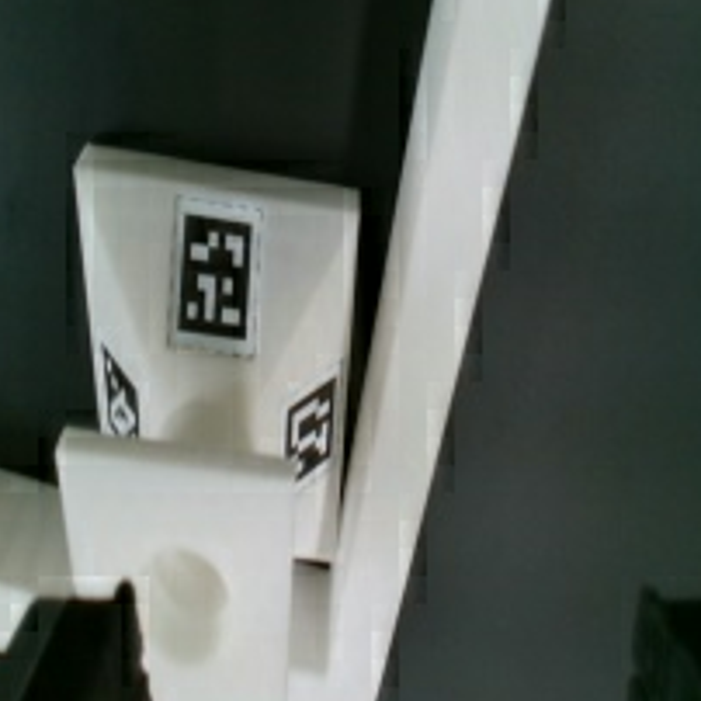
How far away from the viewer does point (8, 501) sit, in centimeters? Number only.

20.5

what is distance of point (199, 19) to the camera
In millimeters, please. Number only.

160

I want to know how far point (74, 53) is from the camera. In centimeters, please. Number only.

16.3

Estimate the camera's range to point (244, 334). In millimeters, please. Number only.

165

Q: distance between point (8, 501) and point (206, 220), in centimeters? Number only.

10.8

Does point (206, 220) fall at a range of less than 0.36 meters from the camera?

Yes.

